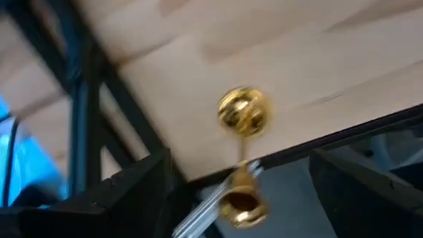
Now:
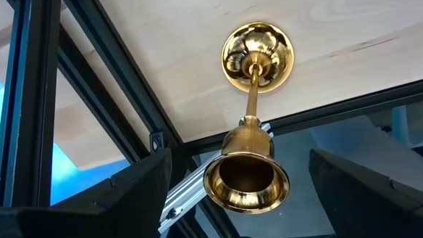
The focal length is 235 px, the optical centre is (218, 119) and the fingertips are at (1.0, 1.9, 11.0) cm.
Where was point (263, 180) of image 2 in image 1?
[252, 204]
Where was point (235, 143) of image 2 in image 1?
[233, 183]
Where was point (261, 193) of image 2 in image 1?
[251, 213]
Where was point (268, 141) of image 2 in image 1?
[254, 179]
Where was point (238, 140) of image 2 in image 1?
[235, 181]
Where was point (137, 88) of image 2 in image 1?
[151, 138]
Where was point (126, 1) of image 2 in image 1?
[144, 77]
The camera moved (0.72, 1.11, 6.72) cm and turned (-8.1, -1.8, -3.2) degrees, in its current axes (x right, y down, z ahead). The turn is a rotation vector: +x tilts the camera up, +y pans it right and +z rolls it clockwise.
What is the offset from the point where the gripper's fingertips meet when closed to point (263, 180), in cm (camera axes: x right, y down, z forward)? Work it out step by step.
Match in image 1: (252, 204)
Lens distortion: small, but the point shifts too little to triangulate reliably
Depth ~ 9.4 cm
Right of the camera = (x - centre x) * depth / focal length = (263 - 218) * 9.4 / 235 = 1.8 cm
Down from the camera = (y - centre y) * depth / focal length = (180 - 119) * 9.4 / 235 = 2.4 cm
Offset = (right, down, depth) - fingertips = (1.8, 2.4, 9.4) - (1.0, 1.9, 11.0) = (0.8, 0.5, -1.6) cm
Between the fingers? yes
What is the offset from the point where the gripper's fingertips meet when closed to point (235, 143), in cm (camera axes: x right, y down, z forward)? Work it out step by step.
Match in image 1: (233, 183)
Lens distortion: small
Corrected for the turn = (233, 183) rotated by (8.1, 1.8, 3.2) degrees = (237, 149)
Disparity in y = 149 - 143 = 6 px, too small to triangulate
Depth ~ 9.7 cm
Right of the camera = (x - centre x) * depth / focal length = (235 - 218) * 9.7 / 235 = 0.7 cm
Down from the camera = (y - centre y) * depth / focal length = (143 - 119) * 9.7 / 235 = 1.0 cm
Offset = (right, down, depth) - fingertips = (0.7, 1.0, 9.7) - (1.0, 1.9, 11.0) = (-0.3, -0.9, -1.3) cm
Between the fingers? maybe
